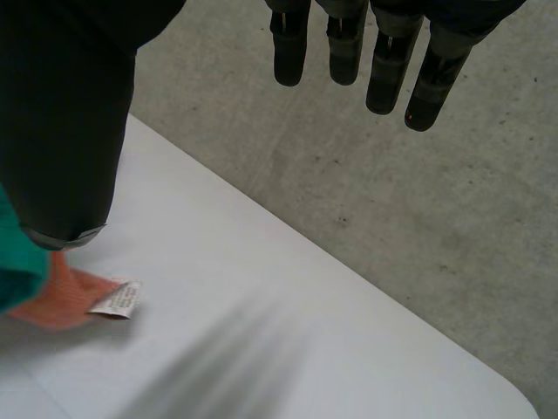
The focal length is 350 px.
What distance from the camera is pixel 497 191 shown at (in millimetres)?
584

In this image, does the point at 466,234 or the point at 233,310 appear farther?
the point at 466,234

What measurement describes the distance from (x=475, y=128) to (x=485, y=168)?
0.069 metres

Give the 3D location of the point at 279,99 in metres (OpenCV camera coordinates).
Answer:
(0.007, -0.221, 0.708)

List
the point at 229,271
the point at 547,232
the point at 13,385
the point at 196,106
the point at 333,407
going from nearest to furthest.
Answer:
the point at 13,385 → the point at 333,407 → the point at 229,271 → the point at 547,232 → the point at 196,106

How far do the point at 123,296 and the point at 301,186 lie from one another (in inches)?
18.50

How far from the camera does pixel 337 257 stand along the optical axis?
70.9 centimetres

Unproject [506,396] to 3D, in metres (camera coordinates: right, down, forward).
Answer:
(0.380, 0.314, 0.562)

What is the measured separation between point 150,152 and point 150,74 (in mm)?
242

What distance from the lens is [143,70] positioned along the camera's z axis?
828 millimetres

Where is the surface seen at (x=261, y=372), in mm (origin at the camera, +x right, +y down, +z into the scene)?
(-15, 164, 340)

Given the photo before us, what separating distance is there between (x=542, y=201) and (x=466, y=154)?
14.0 centimetres

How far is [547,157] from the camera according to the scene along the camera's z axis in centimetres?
55.0

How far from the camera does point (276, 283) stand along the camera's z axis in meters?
0.501

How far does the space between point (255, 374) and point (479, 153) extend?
515 mm

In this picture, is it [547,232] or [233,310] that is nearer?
[233,310]

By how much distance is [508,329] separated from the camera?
60.8 cm

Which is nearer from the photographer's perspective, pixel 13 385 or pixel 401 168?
pixel 13 385

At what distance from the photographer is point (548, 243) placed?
567mm

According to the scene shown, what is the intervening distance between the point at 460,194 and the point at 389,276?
20.3 cm

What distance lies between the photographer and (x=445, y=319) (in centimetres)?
64.6

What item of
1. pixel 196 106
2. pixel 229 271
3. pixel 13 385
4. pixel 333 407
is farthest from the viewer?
pixel 196 106

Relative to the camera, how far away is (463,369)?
56.8 cm
